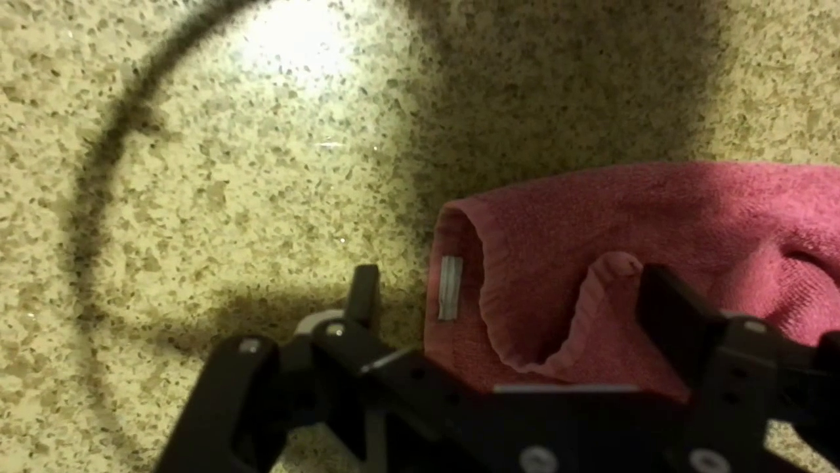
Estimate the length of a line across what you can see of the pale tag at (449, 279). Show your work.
Physical size ≈ 3.0 cm
Edges: (446, 321), (452, 255)
Apparent size = √((452 − 446)² + (321 − 255)²) = 66 px
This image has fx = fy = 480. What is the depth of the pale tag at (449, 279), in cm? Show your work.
Depth = focal length × physical size / apparent size = 480 × 3.0 / 66 = 21.8 cm
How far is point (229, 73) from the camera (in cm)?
19.2
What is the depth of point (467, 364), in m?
0.219
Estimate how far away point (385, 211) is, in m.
0.210
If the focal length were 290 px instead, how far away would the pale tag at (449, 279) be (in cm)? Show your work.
Depth = focal length × physical size / apparent size = 290 × 3.0 / 66 = 13.2 cm
